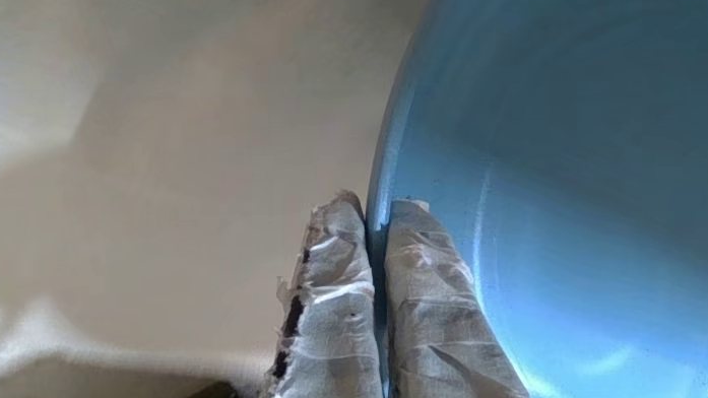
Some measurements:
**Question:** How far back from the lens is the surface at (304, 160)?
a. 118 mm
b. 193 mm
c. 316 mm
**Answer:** b

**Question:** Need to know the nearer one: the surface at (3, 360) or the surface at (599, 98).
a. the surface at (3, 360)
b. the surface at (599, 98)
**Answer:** b

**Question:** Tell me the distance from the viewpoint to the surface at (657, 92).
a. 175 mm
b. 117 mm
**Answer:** a

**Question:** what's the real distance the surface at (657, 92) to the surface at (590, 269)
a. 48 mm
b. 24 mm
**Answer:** a

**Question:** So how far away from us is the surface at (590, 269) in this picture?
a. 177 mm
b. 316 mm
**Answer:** a

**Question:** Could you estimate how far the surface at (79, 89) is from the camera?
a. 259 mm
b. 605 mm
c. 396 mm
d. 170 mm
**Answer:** d

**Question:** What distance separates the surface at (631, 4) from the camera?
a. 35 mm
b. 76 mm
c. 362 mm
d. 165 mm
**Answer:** d

